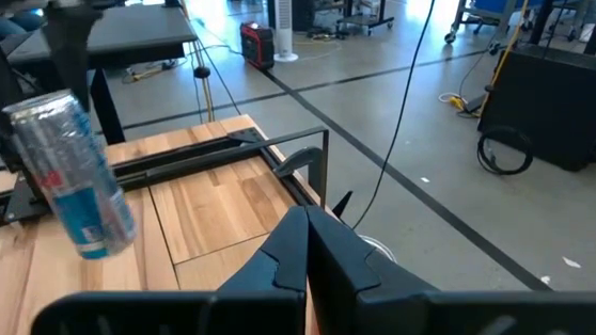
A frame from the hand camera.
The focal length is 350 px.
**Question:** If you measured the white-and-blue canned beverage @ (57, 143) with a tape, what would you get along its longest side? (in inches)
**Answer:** 5.4 in

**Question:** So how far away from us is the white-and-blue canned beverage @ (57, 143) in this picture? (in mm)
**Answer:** 247 mm

